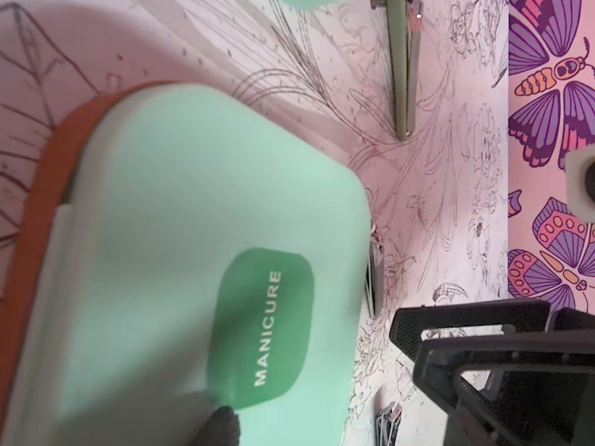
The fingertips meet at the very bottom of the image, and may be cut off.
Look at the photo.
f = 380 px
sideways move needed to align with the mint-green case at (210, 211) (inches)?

Roughly 1.3 inches left for the mint-green case at (210, 211).

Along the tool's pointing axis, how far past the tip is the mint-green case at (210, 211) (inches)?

That'd be 0.8 inches.

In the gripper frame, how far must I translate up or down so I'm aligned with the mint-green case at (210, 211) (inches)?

The TCP, moving up or down in gripper coordinates to center on the mint-green case at (210, 211), needs to go 1.9 inches up.

